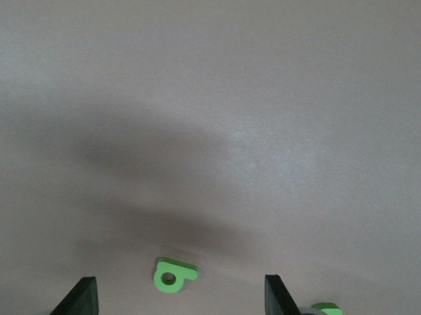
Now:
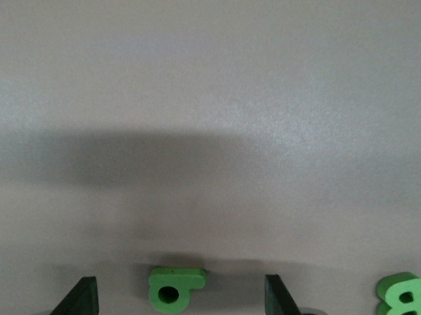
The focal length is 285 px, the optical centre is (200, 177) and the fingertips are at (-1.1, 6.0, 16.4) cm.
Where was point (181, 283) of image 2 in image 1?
[178, 272]
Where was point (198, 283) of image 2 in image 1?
[191, 275]
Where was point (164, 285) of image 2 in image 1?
[166, 271]
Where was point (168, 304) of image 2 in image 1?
[166, 285]
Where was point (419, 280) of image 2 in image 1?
[339, 310]
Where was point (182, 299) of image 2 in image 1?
[177, 284]
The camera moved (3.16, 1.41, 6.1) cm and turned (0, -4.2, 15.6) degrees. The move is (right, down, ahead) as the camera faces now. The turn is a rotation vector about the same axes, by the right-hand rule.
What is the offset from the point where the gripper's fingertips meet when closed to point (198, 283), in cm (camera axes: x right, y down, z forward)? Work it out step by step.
Match in image 1: (191, 275)
Lens distortion: small
Corrected for the turn = (191, 275) rotated by (0, 4.2, -15.6) degrees = (238, 271)
Shift in x = 238 - 198 = 40 px
Pixels from centre = 238 - 200 = 38 px
Depth = (focal length * move right - pixels from centre * move ahead) / shift = (285 * 3.16 - 38 * 6.1) / 40 = (900.6 - 231.8) / 40 = 668.8 / 40 = 16.7 cm
Right of the camera = (x - centre x) * depth / focal length = (198 - 200) * 16.7 / 285 = -0.1 cm
Down from the camera = (y - centre y) * depth / focal length = (283 - 177) * 16.7 / 285 = 6.2 cm
From the fingertips = (right, down, depth) - fingertips = (-0.1, 6.2, 16.7) - (-1.1, 6.0, 16.4) = (1.0, 0.2, 0.3) cm
Between the fingers? yes
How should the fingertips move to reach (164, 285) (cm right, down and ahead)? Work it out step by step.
Match in image 1: (166, 271)
Lens distortion: small
Corrected for the turn = (166, 271) rotated by (0, 4.2, -15.6) degrees = (213, 274)
Shift in x = 213 - 164 = 49 px
Pixels from centre = 213 - 200 = 13 px
Depth = (focal length * move right - pixels from centre * move ahead) / shift = (285 * 3.16 - 13 * 6.1) / 49 = (900.6 - 79.3) / 49 = 821.3 / 49 = 16.8 cm
Right of the camera = (x - centre x) * depth / focal length = (164 - 200) * 16.8 / 285 = -2.1 cm
Down from the camera = (y - centre y) * depth / focal length = (285 - 177) * 16.8 / 285 = 6.4 cm
From the fingertips = (right, down, depth) - fingertips = (-2.1, 6.4, 16.8) - (-1.1, 6.0, 16.4) = (-1.0, 0.4, 0.4) cm
Between the fingers? yes
